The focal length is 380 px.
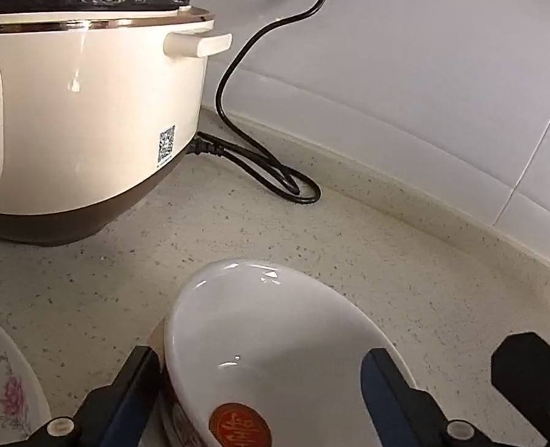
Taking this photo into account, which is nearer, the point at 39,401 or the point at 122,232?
the point at 39,401

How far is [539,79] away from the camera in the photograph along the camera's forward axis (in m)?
0.307

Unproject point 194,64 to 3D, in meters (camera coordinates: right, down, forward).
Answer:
(-0.061, -0.124, 0.274)

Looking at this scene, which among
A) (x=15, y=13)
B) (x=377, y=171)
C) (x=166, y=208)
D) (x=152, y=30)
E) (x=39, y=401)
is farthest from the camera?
(x=377, y=171)

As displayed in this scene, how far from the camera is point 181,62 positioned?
24.5cm

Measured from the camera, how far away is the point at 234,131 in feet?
1.415

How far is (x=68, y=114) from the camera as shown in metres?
0.186

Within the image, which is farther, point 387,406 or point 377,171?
point 377,171

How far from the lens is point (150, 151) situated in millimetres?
257

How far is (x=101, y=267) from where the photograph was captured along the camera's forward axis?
0.245 meters

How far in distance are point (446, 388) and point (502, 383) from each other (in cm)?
18.2

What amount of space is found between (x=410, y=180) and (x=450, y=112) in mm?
90

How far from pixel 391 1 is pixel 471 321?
1.053ft

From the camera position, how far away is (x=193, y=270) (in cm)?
27.0

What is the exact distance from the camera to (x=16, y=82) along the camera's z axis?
0.513 ft

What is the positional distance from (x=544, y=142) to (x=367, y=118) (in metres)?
0.204

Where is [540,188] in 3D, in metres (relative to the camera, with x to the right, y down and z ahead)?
(0.304, -0.046, 0.357)

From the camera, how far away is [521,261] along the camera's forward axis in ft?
1.280

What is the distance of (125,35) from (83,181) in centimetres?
9.3

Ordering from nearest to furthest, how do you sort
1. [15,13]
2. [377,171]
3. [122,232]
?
[15,13], [122,232], [377,171]

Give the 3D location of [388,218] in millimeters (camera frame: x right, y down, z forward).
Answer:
(127, -7, 415)

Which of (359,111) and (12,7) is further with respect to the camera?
(359,111)

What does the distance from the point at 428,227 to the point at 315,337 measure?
31.0cm
